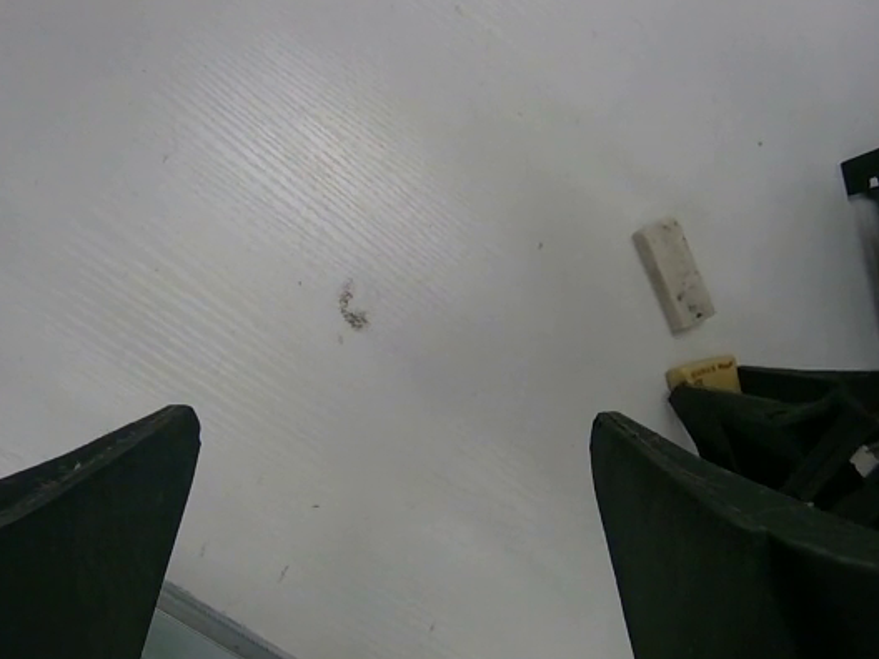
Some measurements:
In this image, the yellow eraser at pixel column 715, row 371 sits on the gripper's right.
Relative to the camera, the long beige eraser at pixel column 663, row 247 sits at a depth of thirteen inches.
The left/right gap between the gripper fingers and the long beige eraser at pixel column 663, row 247 measures five inches to the right.
Along where the gripper points, the separation between its tips and the yellow eraser at pixel column 715, row 371 is four inches.
